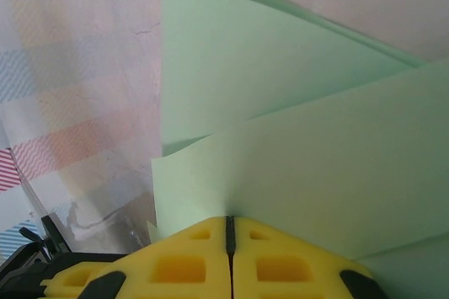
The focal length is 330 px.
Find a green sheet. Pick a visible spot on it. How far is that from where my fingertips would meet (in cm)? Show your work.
Where the fingertips would meet: pixel (232, 235), depth ~ 9.3 cm
Green sheet: pixel (366, 170), depth ~ 5.6 cm
Ahead = object depth - fingertip depth = 5.6 - 9.3 = -3.7 cm
Right of the fingertips ~ 2.2 cm
Down from the fingertips ~ -2.5 cm
Distance = sqrt(ahead**2 + right**2 + down**2) = sqrt((-3.7)**2 + 2.2**2 + (-2.5)**2) = 5.0 cm
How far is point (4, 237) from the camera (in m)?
0.65
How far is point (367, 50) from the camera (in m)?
0.05
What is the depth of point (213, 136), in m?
0.08
